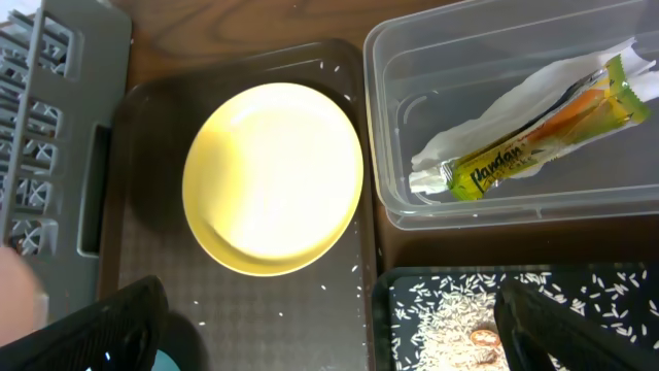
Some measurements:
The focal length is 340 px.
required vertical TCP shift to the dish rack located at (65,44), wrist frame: 0.059m up
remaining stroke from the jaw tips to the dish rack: 0.320m
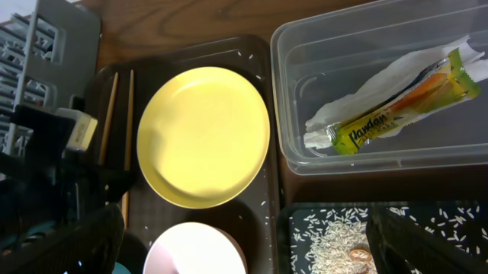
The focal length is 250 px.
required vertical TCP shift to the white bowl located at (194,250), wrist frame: 0.185m down
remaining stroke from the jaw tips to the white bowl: 0.147m
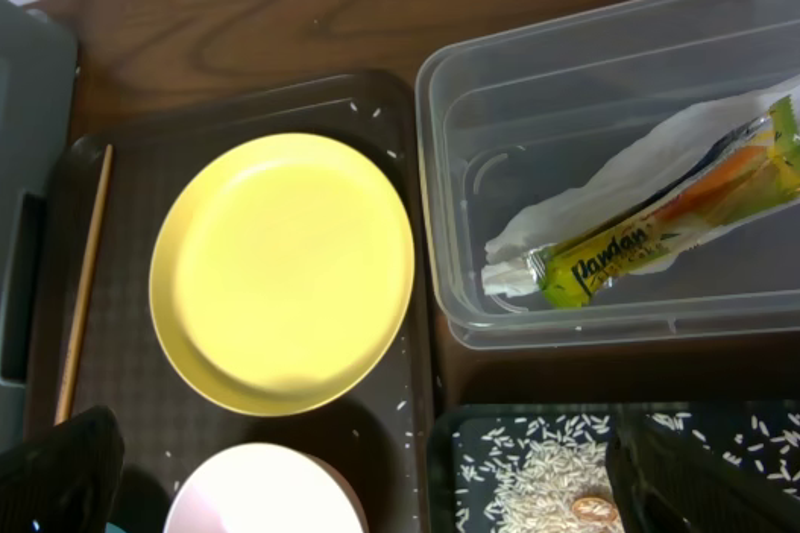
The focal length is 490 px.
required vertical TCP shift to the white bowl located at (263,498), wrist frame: 0.186m down
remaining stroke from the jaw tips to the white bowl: 0.148m
